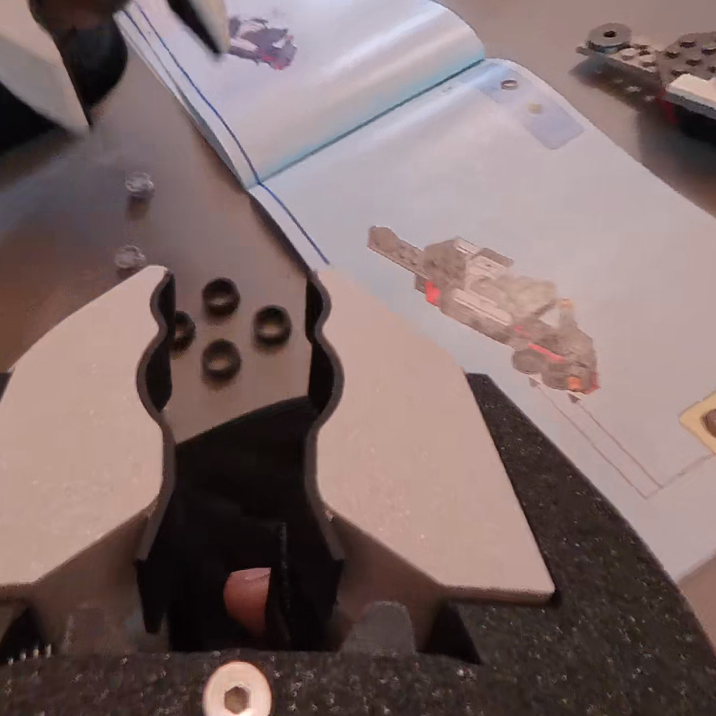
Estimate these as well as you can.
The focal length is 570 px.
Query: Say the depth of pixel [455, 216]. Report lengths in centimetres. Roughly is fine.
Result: 23 cm
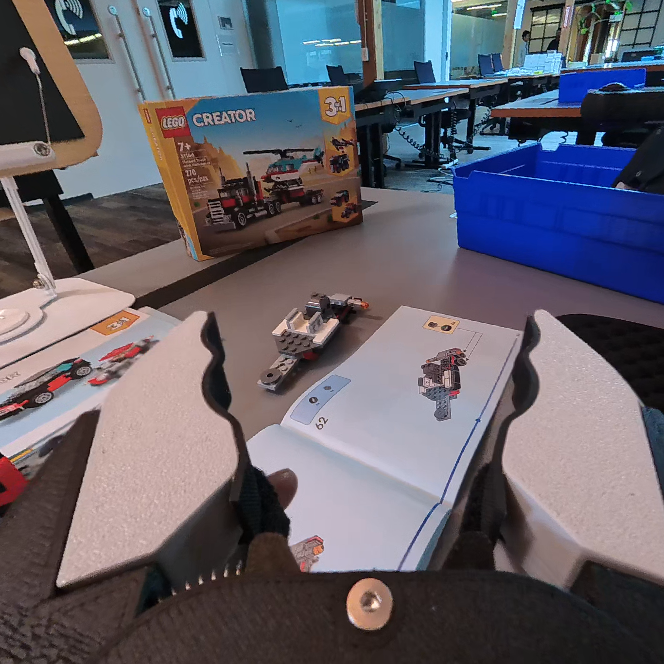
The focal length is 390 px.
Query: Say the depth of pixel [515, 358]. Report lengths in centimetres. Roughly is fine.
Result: 30 cm
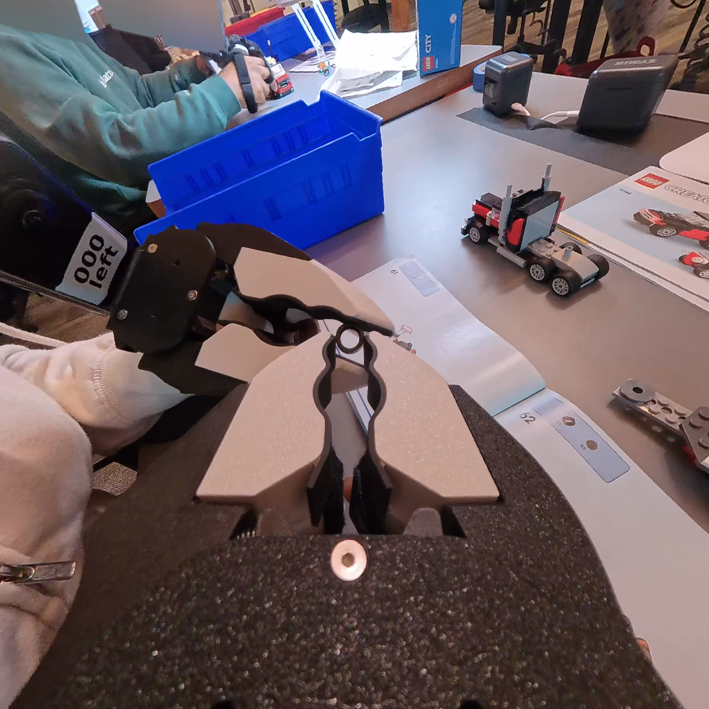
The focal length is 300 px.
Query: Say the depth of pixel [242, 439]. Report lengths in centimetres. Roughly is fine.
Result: 8 cm
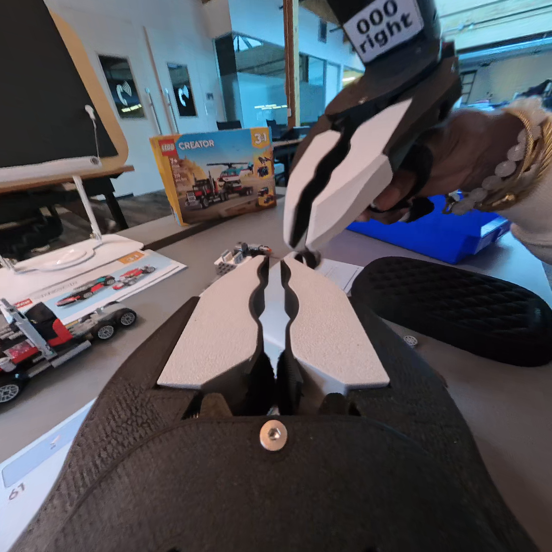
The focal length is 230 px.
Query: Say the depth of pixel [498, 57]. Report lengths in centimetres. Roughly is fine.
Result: 500 cm
